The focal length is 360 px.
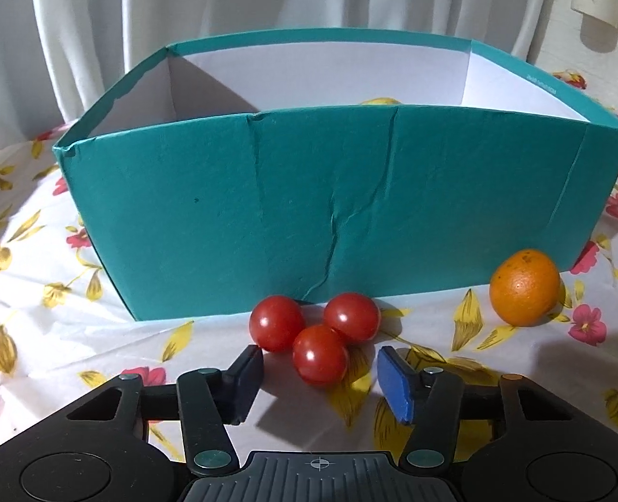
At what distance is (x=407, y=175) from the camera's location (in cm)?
13.4

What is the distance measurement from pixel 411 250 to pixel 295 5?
42.8cm

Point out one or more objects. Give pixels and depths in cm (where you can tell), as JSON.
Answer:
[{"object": "orange", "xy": [526, 288], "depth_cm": 15.3}, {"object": "teal box", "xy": [318, 200], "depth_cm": 13.7}, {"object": "flowered tablecloth", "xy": [4, 258]}]

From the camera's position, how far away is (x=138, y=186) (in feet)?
0.397

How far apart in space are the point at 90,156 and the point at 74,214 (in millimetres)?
195

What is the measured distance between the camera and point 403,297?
0.611 feet

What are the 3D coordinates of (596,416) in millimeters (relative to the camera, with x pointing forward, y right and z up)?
(126, 148, -83)

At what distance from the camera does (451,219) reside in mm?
153

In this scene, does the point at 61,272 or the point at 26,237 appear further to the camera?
the point at 26,237

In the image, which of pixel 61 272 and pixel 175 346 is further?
pixel 61 272

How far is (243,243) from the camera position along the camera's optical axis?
147 millimetres

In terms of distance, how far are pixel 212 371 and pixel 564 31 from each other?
0.778 metres

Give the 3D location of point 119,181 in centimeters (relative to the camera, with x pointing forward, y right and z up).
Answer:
(11.8, -7.0, 2.6)

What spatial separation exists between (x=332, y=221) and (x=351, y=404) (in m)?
0.079

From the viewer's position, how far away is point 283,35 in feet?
0.871

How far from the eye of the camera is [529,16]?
477 mm

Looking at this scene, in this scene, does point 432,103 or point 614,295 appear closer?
point 614,295

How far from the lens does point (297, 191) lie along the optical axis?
132mm
